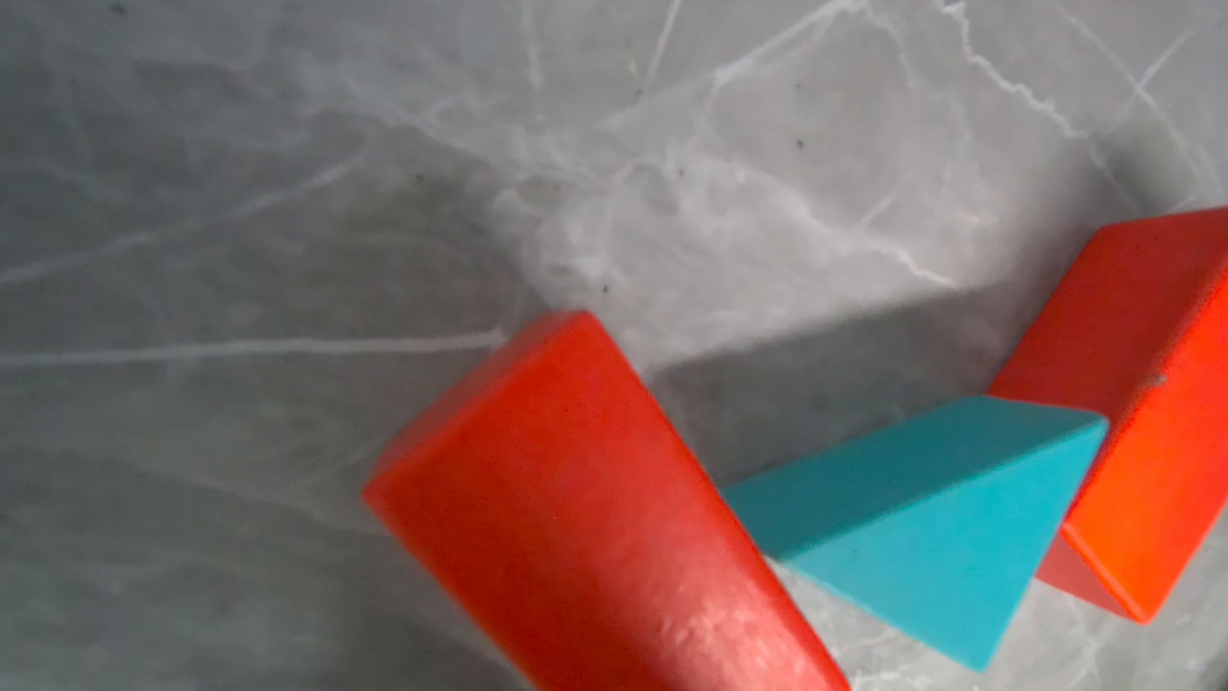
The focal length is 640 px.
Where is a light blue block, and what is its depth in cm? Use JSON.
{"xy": [921, 517], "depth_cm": 8.4}
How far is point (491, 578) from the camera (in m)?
0.067
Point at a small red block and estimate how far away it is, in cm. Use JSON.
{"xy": [540, 488], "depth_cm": 6.8}
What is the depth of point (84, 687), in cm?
8.1
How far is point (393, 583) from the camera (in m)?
0.092
